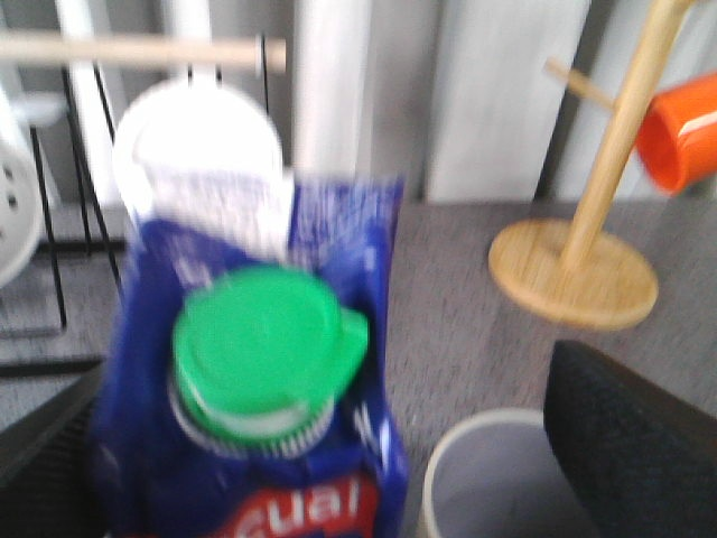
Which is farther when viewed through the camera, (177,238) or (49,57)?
(49,57)

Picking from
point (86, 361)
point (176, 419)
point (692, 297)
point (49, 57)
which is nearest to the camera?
point (176, 419)

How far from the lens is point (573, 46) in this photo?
1.493ft

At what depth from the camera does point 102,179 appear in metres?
0.459

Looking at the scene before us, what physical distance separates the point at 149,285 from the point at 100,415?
3.1 centimetres

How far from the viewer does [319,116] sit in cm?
47.1

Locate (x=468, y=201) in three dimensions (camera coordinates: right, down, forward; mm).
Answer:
(110, -43, 550)

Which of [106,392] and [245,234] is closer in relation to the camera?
[106,392]

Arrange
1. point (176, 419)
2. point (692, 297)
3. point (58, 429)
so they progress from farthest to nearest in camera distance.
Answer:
point (692, 297) > point (176, 419) > point (58, 429)

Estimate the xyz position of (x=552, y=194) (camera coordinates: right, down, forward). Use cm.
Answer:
(19.0, -4.9, 54.1)

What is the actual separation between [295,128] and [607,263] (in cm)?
28.6

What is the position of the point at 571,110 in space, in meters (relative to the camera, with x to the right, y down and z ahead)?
(0.188, -0.118, 0.489)

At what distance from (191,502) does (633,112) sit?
37.0 cm

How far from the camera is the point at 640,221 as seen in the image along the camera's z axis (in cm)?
51.6

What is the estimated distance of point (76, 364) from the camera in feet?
1.098

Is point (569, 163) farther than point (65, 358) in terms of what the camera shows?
Yes

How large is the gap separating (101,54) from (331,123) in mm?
214

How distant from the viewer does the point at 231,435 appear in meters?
0.097

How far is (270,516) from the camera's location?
0.326 ft

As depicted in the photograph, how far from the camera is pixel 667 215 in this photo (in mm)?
525

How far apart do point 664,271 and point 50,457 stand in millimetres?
476

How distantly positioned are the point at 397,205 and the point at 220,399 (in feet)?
0.204

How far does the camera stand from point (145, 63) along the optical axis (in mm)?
298
